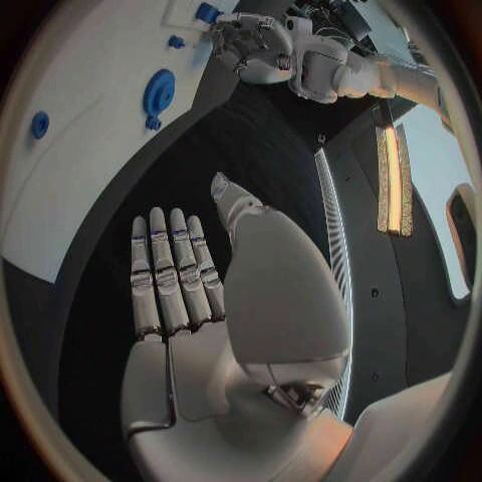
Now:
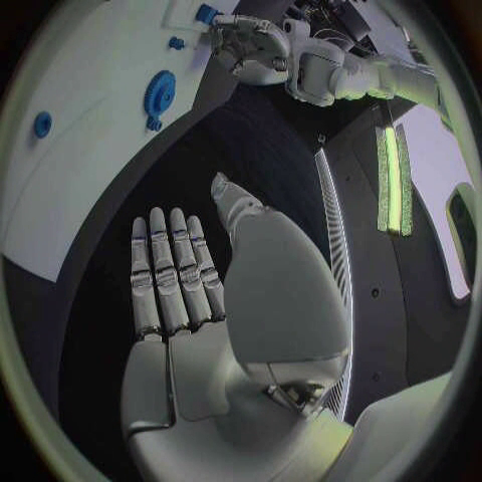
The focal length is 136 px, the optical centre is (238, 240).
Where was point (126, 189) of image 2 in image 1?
[125, 189]
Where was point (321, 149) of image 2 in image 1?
[321, 149]
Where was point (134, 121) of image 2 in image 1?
[133, 120]
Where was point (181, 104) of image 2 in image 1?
[180, 104]
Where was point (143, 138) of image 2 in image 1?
[142, 137]
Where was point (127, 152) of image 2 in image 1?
[126, 151]
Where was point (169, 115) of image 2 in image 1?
[168, 115]
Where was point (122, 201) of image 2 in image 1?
[121, 201]
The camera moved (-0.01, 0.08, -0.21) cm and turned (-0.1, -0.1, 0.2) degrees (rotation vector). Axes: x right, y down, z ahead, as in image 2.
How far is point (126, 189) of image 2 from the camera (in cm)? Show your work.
In image 1: (125, 189)
Lens distortion: too large to triangulate
Depth by eye ≈ 19.6 cm
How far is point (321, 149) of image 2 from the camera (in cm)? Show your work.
In image 1: (321, 149)
Lens distortion: too large to triangulate
Depth by eye ≈ 239.1 cm
